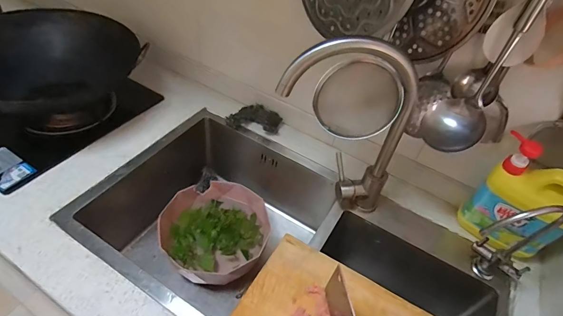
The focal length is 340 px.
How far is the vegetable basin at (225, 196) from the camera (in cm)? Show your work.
Endpoints: (157, 228), (270, 228)
Real size ≈ 26.9 cm
Size in the image = 270 − 157 = 113 px
Depth = focal length × real size ÷ size in the image = 340 × 26.9 ÷ 113 = 80.9 cm
